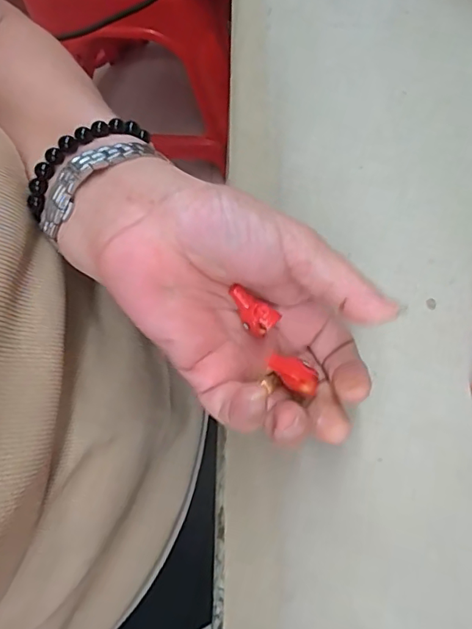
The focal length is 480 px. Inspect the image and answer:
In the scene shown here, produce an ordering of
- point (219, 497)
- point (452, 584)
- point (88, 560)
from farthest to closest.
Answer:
point (88, 560), point (219, 497), point (452, 584)

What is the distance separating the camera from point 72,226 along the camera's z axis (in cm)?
21.0

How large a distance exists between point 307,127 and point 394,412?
0.18 m

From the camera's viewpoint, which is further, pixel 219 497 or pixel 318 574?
pixel 219 497

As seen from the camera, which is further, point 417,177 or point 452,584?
point 417,177

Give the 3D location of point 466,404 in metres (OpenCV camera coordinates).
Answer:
(0.125, 0.045, 0.247)

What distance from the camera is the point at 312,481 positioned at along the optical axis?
245 mm

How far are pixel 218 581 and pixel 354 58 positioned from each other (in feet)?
1.03

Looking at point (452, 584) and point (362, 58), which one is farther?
point (362, 58)

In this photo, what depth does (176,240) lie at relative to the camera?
7.64 inches

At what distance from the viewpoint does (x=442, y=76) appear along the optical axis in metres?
0.27

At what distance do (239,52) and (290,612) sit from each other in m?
0.33

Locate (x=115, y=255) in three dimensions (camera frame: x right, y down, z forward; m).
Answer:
(-0.045, -0.027, 0.199)

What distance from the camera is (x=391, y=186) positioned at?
273 mm

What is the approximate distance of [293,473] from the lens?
0.25 m

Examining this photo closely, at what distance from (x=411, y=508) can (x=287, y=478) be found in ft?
0.20

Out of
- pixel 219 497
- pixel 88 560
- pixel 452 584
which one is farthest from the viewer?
pixel 88 560

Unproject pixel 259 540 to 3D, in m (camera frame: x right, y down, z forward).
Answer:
(0.016, 0.104, 0.251)

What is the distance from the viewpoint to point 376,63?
0.29 meters

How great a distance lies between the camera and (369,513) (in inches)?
9.49

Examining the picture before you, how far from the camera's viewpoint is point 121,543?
32.5cm

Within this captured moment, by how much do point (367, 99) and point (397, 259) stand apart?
4.38 inches

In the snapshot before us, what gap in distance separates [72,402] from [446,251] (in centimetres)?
22.0
